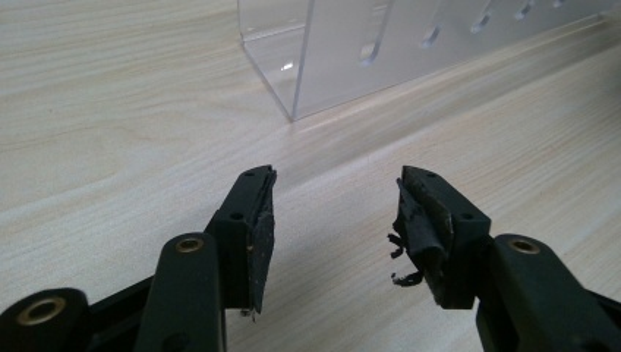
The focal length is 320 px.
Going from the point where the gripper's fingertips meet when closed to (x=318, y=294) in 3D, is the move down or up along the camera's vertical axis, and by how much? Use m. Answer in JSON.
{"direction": "down", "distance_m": 0.042}

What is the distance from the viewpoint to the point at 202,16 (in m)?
0.204

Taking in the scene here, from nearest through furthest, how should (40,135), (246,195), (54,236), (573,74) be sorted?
1. (246,195)
2. (54,236)
3. (40,135)
4. (573,74)

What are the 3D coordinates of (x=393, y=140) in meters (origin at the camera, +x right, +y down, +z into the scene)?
(0.046, -0.020, 0.179)

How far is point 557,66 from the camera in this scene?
0.239m

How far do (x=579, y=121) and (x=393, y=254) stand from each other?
175 millimetres

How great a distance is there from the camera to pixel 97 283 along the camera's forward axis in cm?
12.2

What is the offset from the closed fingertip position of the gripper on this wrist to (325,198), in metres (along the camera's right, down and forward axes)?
(-0.002, 0.003, 0.041)

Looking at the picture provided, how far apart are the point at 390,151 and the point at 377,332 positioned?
0.299ft

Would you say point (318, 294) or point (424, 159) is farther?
point (424, 159)

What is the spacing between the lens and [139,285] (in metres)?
0.069

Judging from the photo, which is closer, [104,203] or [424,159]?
[104,203]

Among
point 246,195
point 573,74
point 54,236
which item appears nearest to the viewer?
point 246,195

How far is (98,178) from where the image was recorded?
0.142 m

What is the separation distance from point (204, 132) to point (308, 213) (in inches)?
2.66

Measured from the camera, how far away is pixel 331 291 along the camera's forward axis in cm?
13.4

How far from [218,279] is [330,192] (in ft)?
0.327

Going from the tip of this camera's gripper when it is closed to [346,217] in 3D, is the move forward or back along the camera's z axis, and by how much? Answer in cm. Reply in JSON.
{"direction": "forward", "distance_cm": 3.8}

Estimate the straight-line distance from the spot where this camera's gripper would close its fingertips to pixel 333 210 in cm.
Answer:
4.0

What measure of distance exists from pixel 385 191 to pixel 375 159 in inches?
0.76

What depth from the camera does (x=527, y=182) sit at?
0.180m

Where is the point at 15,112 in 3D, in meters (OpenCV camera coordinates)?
(-0.142, -0.031, 0.152)

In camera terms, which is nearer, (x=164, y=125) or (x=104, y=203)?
(x=104, y=203)

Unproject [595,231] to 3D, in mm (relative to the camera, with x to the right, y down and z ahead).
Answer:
(154, 30, 171)

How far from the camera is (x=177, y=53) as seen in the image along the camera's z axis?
186 mm

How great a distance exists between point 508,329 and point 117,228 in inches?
5.51

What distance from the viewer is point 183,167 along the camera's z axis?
5.95 inches
